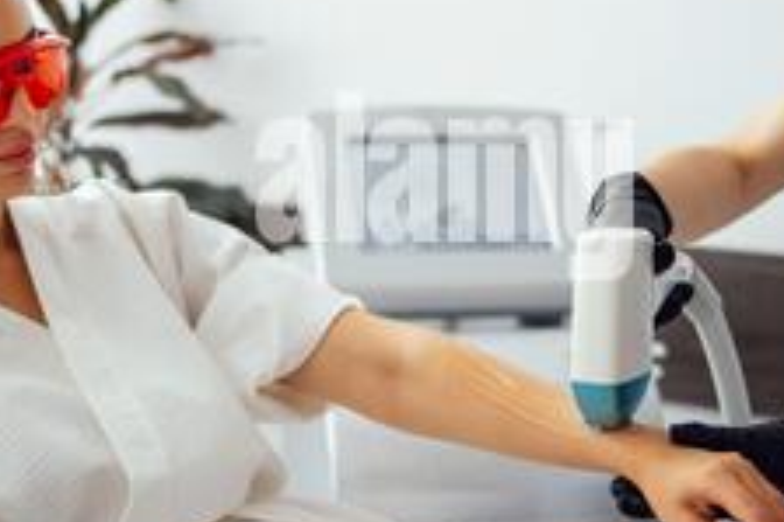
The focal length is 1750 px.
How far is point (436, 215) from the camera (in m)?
2.209
